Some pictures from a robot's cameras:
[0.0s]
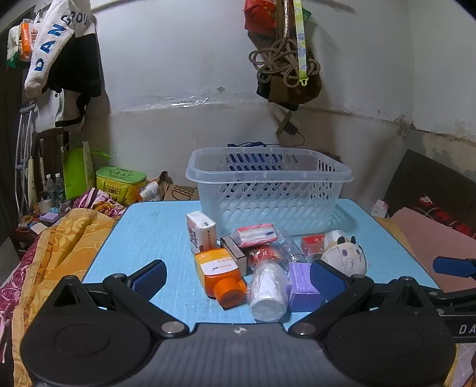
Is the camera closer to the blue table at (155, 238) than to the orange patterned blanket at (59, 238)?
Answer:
Yes
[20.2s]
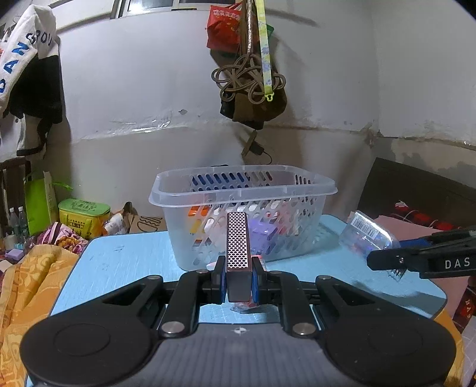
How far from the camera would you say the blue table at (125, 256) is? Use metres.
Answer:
0.359 m
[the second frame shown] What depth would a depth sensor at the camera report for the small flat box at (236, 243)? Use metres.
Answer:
0.132 m
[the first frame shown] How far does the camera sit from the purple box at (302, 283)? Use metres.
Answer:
0.251 m
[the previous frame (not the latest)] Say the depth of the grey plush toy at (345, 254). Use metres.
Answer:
0.270 m
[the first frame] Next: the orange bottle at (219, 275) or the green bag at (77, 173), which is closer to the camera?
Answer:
The orange bottle
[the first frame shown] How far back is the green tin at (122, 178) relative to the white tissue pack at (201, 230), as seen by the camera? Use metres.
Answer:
0.740 m
